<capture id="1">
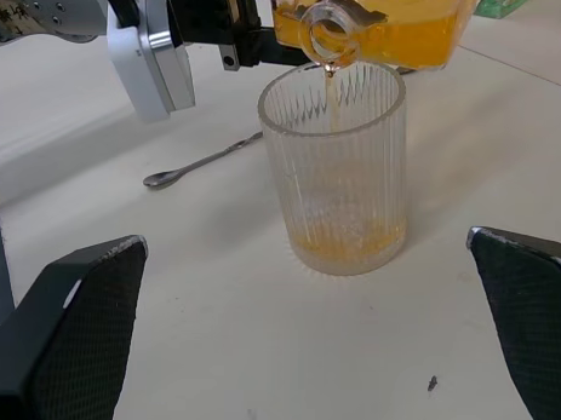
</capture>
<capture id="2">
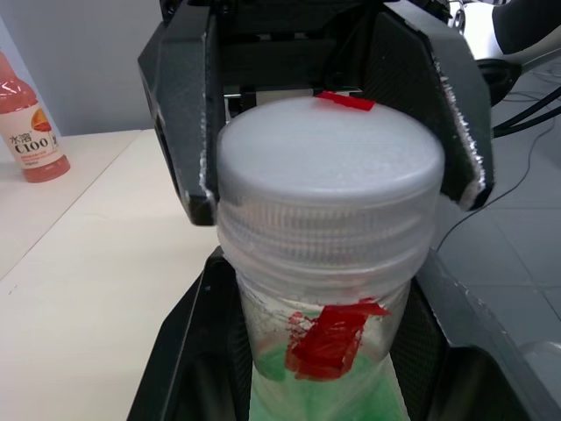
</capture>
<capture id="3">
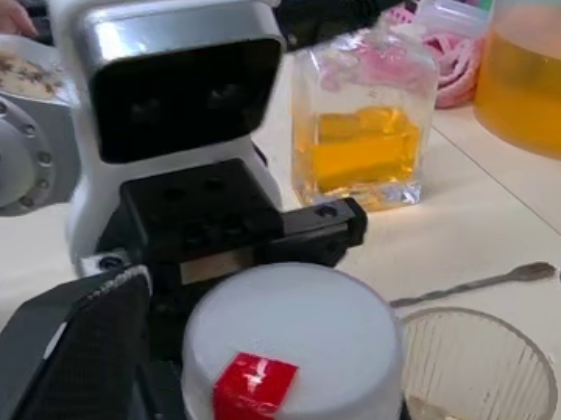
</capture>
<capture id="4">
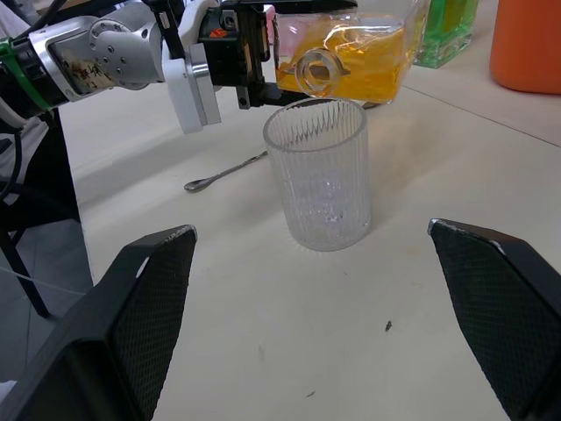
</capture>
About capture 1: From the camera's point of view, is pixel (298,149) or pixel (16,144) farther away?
Pixel (16,144)
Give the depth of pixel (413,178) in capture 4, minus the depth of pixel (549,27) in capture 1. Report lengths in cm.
-10.7 cm
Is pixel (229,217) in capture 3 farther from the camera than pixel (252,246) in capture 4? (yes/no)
No
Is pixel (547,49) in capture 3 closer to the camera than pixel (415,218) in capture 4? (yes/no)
No
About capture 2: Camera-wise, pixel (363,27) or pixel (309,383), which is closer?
Pixel (309,383)
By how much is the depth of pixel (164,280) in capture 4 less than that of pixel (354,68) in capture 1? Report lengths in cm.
15.4 cm
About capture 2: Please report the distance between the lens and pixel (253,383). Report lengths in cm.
About 7.5 cm
